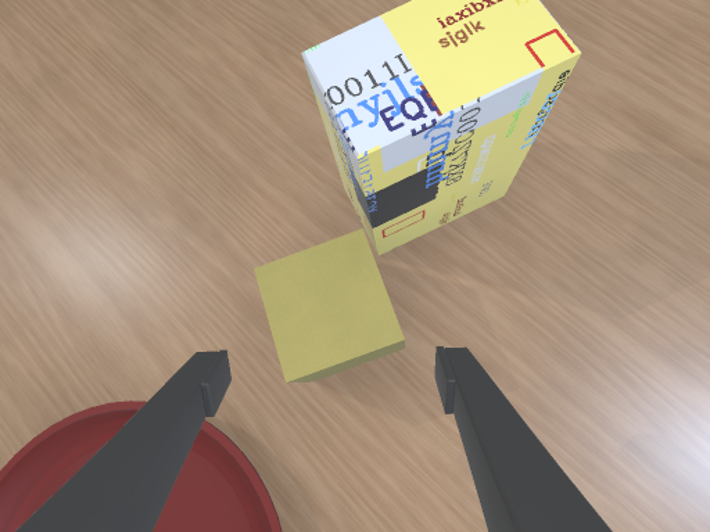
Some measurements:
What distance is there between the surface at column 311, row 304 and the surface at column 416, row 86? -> 3.6 in
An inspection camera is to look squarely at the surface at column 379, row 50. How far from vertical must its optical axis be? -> 0°
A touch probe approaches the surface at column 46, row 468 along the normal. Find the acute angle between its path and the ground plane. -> 62°
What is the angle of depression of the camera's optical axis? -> 73°
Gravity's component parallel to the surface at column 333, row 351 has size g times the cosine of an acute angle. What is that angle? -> 90°
